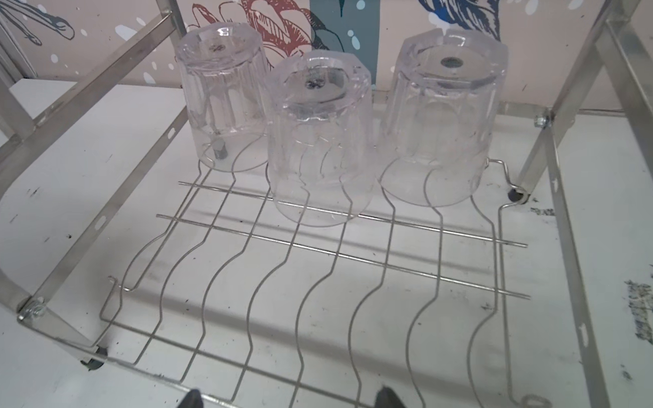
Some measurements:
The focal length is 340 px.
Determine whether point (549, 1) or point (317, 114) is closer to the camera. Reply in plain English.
Point (317, 114) is nearer.
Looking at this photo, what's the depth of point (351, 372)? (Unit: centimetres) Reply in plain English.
Roughly 24.0 centimetres from the viewpoint.
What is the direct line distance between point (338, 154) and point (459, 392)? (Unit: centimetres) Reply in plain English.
Close to 16.8 centimetres.
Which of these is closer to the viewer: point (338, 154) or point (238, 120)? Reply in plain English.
Point (338, 154).
